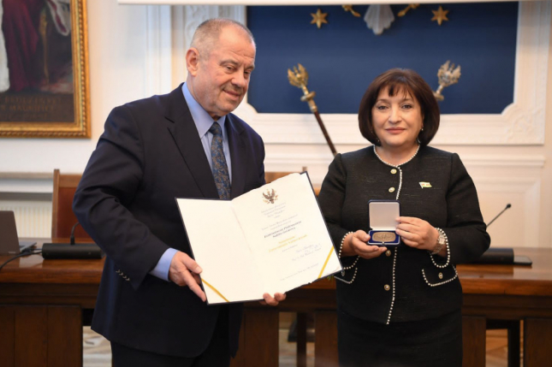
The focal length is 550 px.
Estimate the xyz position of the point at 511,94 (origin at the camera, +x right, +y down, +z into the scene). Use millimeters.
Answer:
(1825, -690, 4317)

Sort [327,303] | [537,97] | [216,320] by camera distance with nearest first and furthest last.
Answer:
[216,320] → [327,303] → [537,97]

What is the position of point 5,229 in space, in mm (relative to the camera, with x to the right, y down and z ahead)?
(-1232, 211, 2513)

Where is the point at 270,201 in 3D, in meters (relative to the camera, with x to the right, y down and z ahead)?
(-0.02, 0.05, 1.62)

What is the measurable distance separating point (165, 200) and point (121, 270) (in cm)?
23

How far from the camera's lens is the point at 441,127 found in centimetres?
434

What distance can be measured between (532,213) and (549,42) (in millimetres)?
1314

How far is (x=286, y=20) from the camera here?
440 cm

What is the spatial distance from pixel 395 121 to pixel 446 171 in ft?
0.76

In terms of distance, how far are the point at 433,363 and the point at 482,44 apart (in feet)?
10.7

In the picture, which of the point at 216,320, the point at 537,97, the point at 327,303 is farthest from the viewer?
the point at 537,97

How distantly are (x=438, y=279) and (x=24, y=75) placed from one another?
4039 mm

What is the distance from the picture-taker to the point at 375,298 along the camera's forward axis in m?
1.72

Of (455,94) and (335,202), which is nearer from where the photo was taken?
(335,202)

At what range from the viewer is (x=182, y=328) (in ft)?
5.15

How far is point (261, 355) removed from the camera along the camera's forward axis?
2269mm

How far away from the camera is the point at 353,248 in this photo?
166 cm

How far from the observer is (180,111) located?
1672 millimetres

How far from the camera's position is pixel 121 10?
454 cm

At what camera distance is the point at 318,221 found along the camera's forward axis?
1.63 m

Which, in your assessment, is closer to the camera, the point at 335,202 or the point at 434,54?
the point at 335,202

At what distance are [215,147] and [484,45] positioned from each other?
10.9 feet
